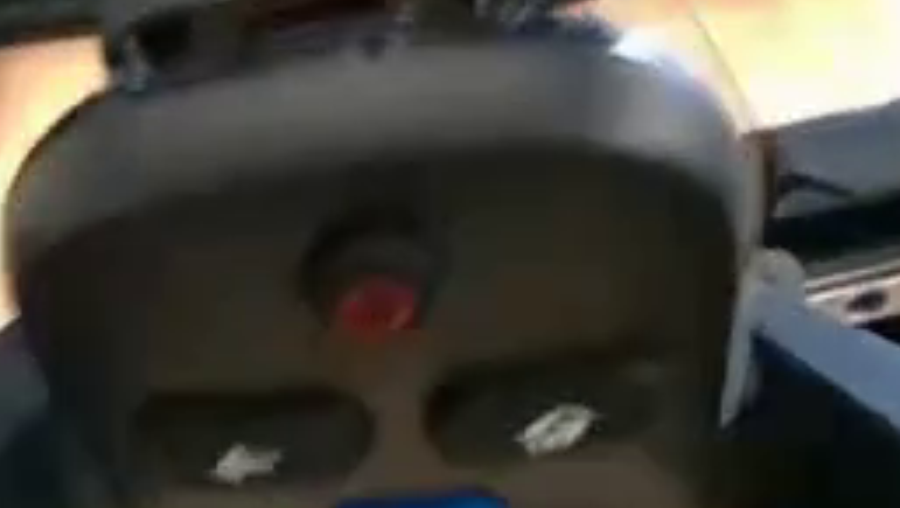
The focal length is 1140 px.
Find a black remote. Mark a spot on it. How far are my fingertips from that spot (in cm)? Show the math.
Where the fingertips would meet: at (438, 314), depth ≈ 10.9 cm
Black remote: at (379, 257), depth ≈ 6.4 cm
Ahead = object depth - fingertip depth = 6.4 - 10.9 = -4.5 cm
Right of the fingertips ≈ -0.8 cm
Down from the fingertips ≈ -1.1 cm
Distance = √(ahead² + right² + down²) = √((-4.5)² + (-0.8)² + (-1.1)²) = 4.7 cm
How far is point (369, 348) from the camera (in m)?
0.068
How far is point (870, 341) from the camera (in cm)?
8.6
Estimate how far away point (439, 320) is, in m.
0.068
